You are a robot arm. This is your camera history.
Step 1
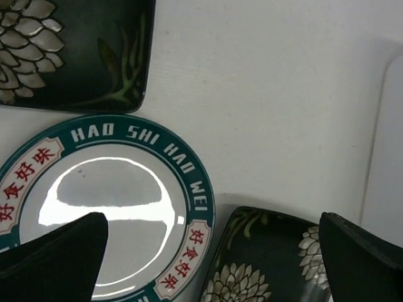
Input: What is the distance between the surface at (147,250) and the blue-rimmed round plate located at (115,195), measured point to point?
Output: 6.6 centimeters.
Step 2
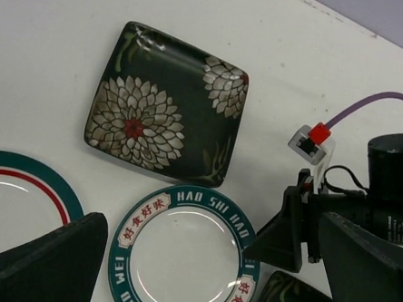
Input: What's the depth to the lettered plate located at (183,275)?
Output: 44.9 centimeters.
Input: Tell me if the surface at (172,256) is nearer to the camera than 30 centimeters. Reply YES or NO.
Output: NO.
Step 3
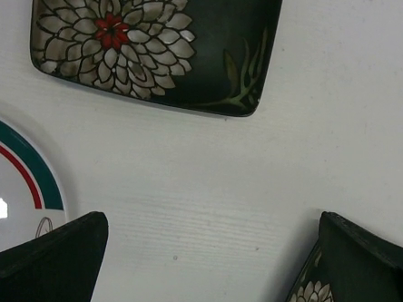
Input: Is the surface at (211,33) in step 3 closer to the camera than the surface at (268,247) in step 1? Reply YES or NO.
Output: YES.
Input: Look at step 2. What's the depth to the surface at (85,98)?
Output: 47.2 centimeters.
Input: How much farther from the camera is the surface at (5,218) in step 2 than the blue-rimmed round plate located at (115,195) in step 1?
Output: 7.8 centimeters.
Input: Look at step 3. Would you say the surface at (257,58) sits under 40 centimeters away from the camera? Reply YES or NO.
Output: YES.
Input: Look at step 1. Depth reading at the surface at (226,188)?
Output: 38.0 centimeters.
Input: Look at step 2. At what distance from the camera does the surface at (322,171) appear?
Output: 38.7 centimeters.
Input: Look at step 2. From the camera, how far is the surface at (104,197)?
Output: 44.7 centimeters.
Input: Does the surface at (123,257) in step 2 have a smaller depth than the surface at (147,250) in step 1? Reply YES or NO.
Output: NO.
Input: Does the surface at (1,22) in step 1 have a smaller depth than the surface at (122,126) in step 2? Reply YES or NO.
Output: YES.
